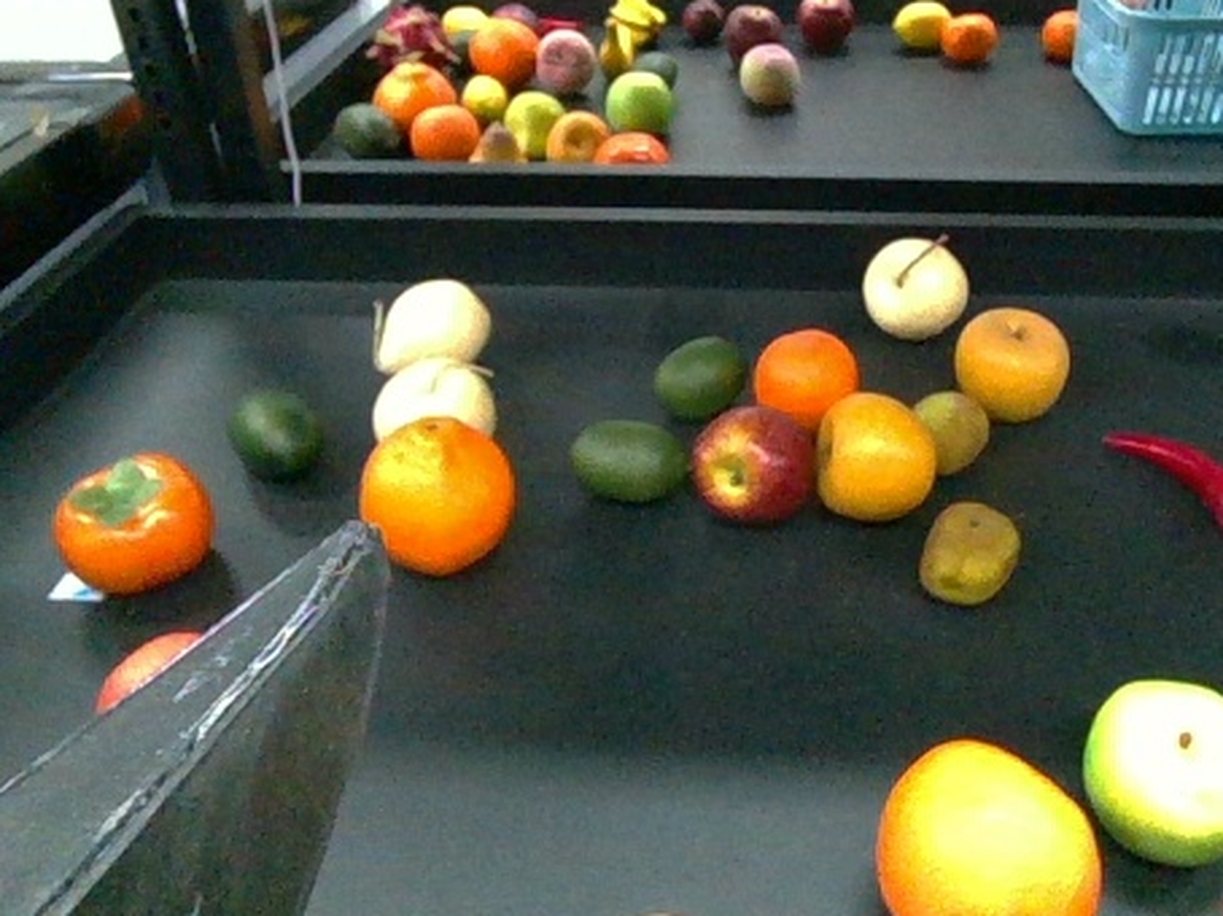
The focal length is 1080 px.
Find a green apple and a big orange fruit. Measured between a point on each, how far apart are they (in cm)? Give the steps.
Green apple: pixel (1173, 769), depth ≈ 51.2 cm
Big orange fruit: pixel (987, 852), depth ≈ 45.2 cm
Offset across the image ≈ 10.4 cm
Depth offset = 51.2 - 45.2 = 6.0 cm
Distance = √(offset across the image² + depth offset²) = √(10.4² + 6.0²) = 12.0 cm
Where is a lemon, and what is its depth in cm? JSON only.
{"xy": [922, 22], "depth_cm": 183.7}
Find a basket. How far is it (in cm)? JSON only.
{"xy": [1173, 63], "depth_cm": 142.2}
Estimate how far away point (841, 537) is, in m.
0.731
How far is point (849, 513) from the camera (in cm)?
73.3
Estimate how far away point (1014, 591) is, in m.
0.690
